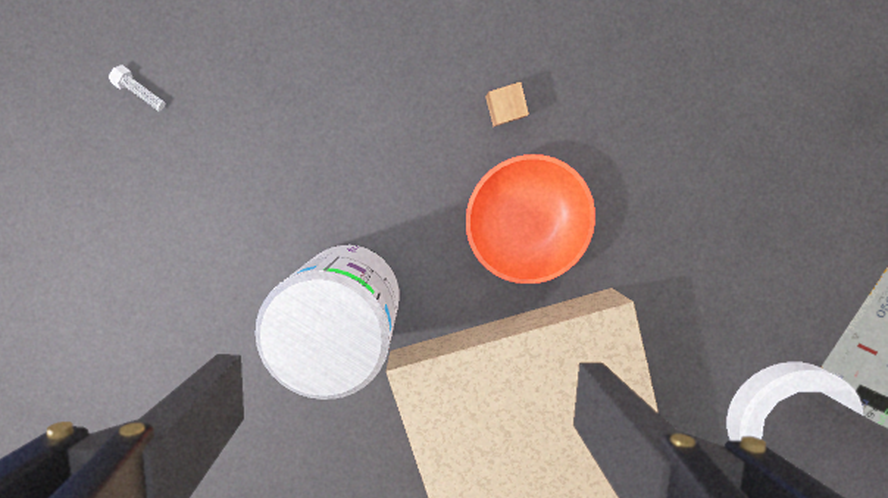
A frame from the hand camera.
Q1. Quick one: is the box at (513, 412) leftward of the tool tip? True or false?
A1. false

Q2. Quick one: is the bowl at (530, 219) leftward of the tool tip? True or false?
A2. false

Q3. Quick one: is the bolt at (127, 81) leftward of the tool tip? True or false?
A3. true

Q4. Quick one: is the cube at (506, 105) leftward of the tool tip? True or false?
A4. false

Q5. Quick one: is the can at (330, 323) leftward of the tool tip? True or false?
A5. true

Q6. Quick one: is point (590, 118) leftward of the tool tip? True or false?
A6. false

Q7. How much should the hand move up or down, in its own frame, to line up with the cube at (506, 105)? No need to be exact.
A7. 0.11 metres up

Q8. Pick whichever of point (585, 91) and point (463, 457) is closer to the fingertips.
A8. point (463, 457)

